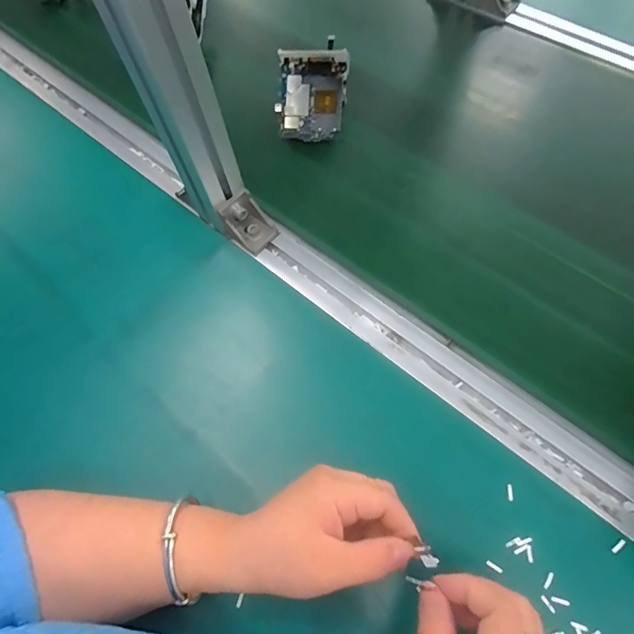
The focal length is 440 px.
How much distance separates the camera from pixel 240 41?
904 mm

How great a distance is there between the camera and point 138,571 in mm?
272

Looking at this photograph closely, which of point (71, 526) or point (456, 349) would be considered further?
point (456, 349)

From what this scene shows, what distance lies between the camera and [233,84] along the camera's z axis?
38.25 inches

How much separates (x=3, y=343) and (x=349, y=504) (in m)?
0.48

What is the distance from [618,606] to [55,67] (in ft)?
2.69

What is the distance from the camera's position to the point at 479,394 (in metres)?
0.37

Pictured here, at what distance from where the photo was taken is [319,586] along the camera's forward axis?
25.2cm

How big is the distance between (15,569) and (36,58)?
0.64m

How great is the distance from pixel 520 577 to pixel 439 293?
0.25m

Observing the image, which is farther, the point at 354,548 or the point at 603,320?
the point at 603,320

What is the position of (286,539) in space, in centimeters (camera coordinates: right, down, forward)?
(-1.8, 13.2, 25.7)

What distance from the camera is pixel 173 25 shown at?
0.27 m

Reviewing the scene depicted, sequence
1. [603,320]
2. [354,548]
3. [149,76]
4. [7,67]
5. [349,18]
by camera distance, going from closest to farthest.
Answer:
[354,548]
[149,76]
[603,320]
[7,67]
[349,18]

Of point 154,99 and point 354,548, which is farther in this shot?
point 154,99

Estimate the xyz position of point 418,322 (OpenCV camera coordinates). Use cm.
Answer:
(9.1, 0.5, 38.9)

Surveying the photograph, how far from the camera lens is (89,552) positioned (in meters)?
0.27

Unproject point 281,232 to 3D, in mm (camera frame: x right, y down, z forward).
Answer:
(-36, -84, 434)

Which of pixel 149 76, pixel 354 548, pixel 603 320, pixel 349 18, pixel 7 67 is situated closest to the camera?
pixel 354 548

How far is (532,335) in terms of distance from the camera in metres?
0.40

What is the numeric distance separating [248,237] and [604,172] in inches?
18.05

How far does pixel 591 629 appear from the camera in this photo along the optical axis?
287 millimetres

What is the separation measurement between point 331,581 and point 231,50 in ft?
3.25
